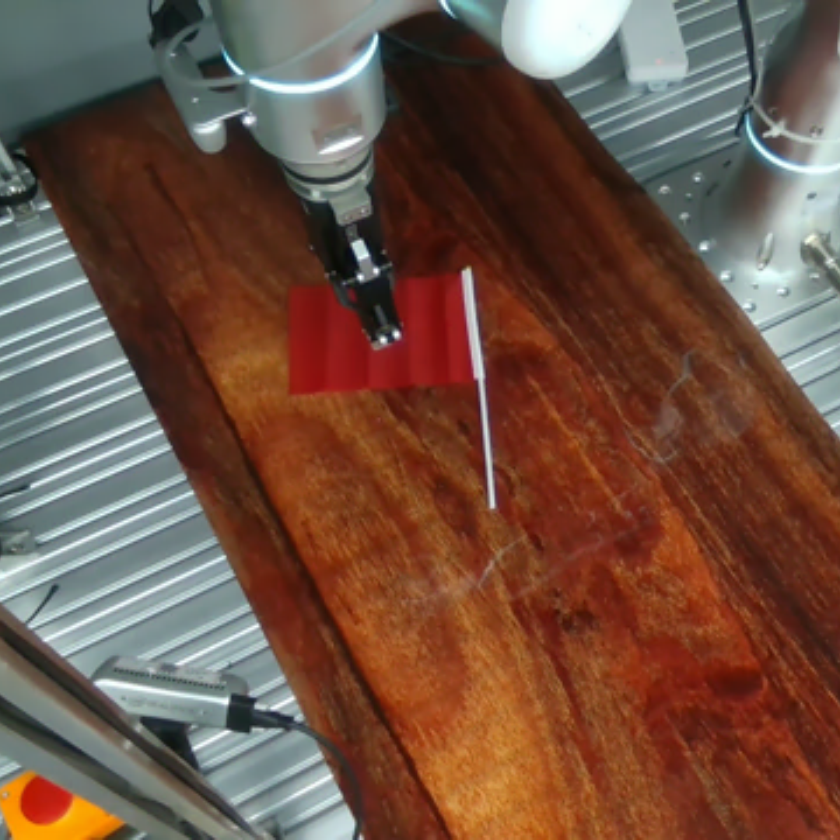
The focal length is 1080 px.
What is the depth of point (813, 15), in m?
0.938
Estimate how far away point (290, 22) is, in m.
0.632
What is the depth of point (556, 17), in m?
0.616
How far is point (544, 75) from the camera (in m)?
0.657
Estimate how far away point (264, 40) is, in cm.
64.4
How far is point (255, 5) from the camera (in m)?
0.622
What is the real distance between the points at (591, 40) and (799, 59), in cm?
40.1
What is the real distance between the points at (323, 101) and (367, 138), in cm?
5.5
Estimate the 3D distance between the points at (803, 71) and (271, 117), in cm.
51.7
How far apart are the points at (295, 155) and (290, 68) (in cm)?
8.1
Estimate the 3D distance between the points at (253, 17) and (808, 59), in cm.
54.4
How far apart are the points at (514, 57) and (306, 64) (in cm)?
13.0
